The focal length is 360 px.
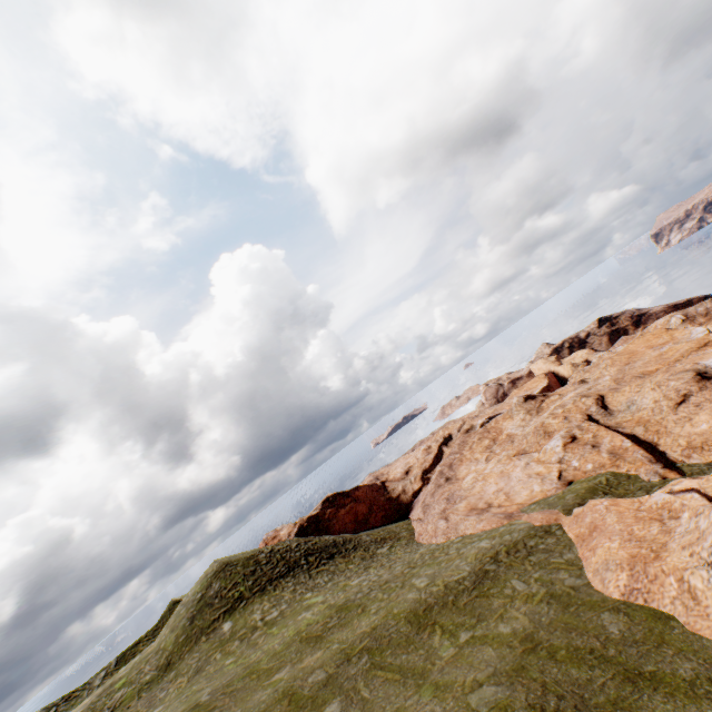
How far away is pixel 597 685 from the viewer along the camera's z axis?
10578mm

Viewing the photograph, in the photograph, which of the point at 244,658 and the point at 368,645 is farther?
the point at 244,658

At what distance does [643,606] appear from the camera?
13.2 metres

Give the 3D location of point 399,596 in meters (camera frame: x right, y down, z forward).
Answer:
(2.69, 14.73, 21.77)

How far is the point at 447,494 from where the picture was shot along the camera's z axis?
41438 mm

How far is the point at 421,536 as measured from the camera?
116 feet

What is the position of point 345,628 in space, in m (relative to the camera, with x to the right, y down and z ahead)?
(-0.60, 15.57, 20.38)

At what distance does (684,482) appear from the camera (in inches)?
776

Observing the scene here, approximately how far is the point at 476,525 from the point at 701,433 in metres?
17.5

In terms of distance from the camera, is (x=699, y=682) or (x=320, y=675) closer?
(x=699, y=682)

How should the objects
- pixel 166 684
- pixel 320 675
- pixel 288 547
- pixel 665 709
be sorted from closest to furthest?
pixel 665 709, pixel 320 675, pixel 166 684, pixel 288 547

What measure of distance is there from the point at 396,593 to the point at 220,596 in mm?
20467

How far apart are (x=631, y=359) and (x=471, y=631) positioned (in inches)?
1601

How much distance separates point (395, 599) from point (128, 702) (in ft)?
77.0

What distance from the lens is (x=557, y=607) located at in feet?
48.7

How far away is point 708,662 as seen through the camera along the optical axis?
10.2 m

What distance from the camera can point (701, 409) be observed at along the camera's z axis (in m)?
26.7

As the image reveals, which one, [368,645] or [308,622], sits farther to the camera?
[308,622]

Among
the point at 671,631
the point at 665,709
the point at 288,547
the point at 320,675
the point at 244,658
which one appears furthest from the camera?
the point at 288,547

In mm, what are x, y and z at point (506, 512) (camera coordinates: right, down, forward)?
(12584, 13048, 29719)

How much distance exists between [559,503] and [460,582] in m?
10.8

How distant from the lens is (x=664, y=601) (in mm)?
12844

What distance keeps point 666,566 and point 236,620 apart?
31188 mm
